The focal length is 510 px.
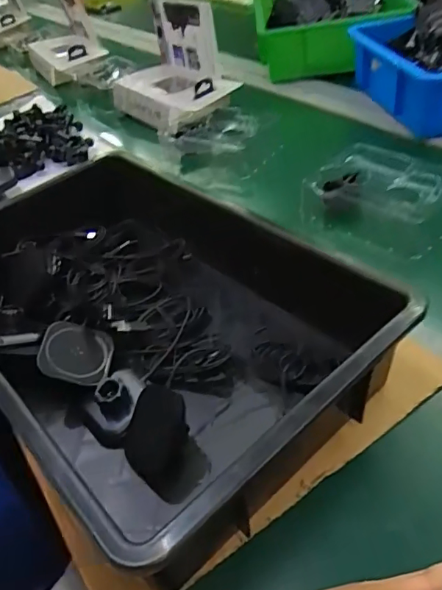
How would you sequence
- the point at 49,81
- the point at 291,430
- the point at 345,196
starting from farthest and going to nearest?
the point at 49,81, the point at 345,196, the point at 291,430

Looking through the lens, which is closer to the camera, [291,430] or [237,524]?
[291,430]

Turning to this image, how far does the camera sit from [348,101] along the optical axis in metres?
0.825

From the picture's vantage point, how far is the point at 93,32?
147.1cm

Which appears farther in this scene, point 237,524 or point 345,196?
point 345,196

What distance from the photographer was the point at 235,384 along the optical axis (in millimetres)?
449

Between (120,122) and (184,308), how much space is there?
58.8 centimetres

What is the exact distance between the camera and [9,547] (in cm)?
55.5

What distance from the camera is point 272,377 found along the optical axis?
17.61 inches

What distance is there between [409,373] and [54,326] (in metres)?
0.307

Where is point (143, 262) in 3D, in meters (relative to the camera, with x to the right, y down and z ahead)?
(-0.084, -0.035, 0.549)

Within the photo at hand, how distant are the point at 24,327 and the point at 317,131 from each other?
0.544 metres

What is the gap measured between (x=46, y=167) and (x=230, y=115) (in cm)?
30.2

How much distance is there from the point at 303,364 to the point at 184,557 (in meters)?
0.175

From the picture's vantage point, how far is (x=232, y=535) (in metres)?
0.346

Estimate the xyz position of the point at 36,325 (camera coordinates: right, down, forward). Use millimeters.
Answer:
(-173, 29, 470)

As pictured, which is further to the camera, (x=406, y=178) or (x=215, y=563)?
(x=406, y=178)

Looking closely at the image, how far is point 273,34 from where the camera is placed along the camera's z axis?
2.946 ft

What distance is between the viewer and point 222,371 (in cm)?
44.9

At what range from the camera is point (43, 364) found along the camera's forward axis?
1.381ft

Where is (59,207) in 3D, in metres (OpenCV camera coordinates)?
(-0.184, -0.100, 0.571)

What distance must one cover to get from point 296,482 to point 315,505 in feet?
0.063

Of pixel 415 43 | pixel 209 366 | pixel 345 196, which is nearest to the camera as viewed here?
pixel 209 366
